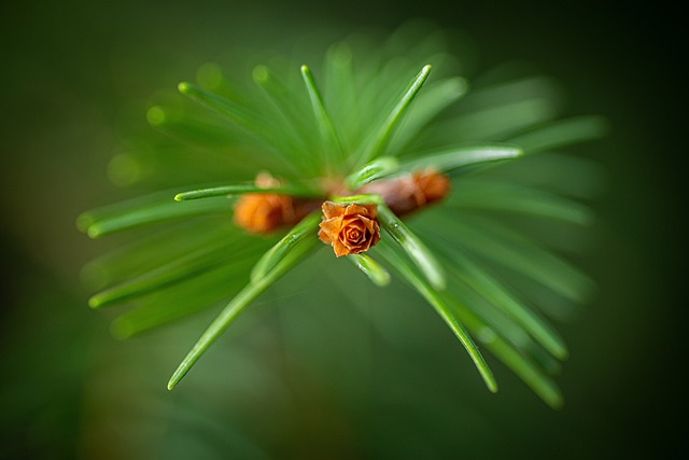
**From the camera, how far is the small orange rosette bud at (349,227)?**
~95 mm.

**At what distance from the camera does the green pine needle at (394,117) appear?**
~99 mm.

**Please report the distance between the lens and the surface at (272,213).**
~107 mm.

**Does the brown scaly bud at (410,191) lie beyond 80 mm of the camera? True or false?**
True.

